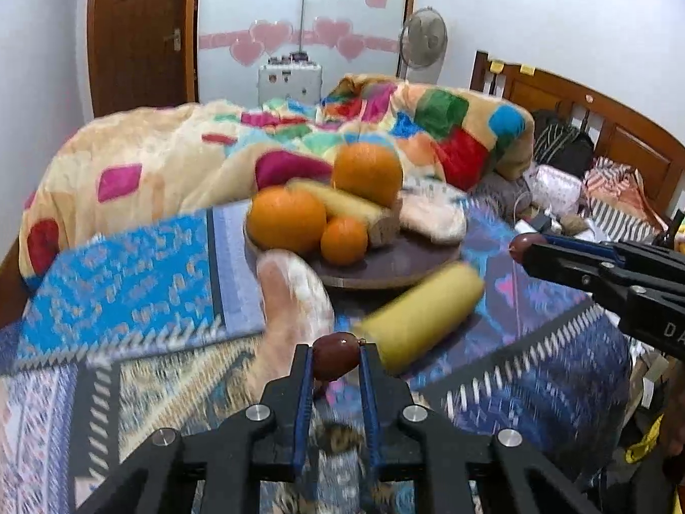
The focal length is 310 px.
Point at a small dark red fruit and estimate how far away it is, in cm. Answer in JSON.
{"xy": [335, 356], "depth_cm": 11.3}
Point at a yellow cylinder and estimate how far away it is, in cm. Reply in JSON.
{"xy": [421, 323], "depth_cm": 16.9}
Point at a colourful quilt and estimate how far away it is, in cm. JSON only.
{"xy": [196, 161], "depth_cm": 49.5}
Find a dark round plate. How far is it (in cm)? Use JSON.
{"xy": [388, 265], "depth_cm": 24.6}
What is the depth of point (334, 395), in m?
0.163
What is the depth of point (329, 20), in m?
1.553
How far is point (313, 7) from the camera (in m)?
1.462
